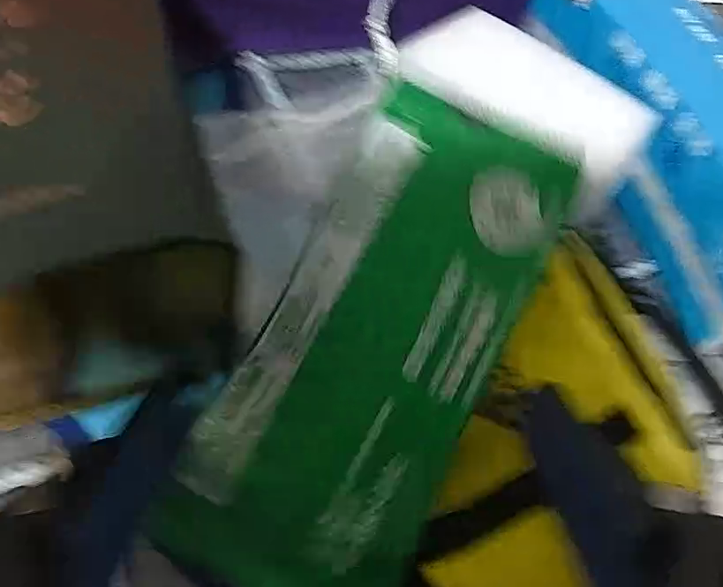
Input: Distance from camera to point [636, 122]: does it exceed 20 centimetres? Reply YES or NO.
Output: NO
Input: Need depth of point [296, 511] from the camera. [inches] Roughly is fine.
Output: 4 inches
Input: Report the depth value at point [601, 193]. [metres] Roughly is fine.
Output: 0.15 metres
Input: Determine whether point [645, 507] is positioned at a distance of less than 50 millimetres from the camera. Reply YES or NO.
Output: NO
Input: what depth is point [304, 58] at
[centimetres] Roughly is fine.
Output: 19 centimetres
